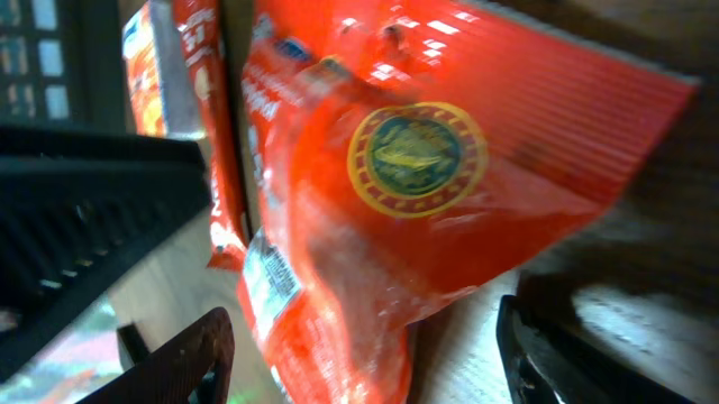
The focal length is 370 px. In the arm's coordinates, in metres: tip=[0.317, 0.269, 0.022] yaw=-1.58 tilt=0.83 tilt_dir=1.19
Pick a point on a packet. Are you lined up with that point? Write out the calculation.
Packet: pixel (455, 129)
Going straight down, the gripper lands at: (355, 333)
Gap right in the picture ≈ 0.022 m
Gap up in the picture ≈ 0.052 m
Picture right, in the arm's axes = (cos(yaw), sin(yaw)) = (cos(-1.58), sin(-1.58)) = (-0.009, -1.000)
Picture up, in the arm's axes = (-sin(yaw), cos(yaw)) = (1.000, -0.009)
Move = gap right × picture right + gap up × picture up = 0.022 × (-0.009, -1.000) + 0.052 × (1.000, -0.009) = (0.052, -0.022) m
Target = tip + move = (0.317, 0.269) + (0.052, -0.022) = (0.369, 0.247) m
Distance to move = √(0.052² + (-0.022)²) = 0.056 m
Lined up (within 0.02 m)? 0.056 ≥ 0.02, so no
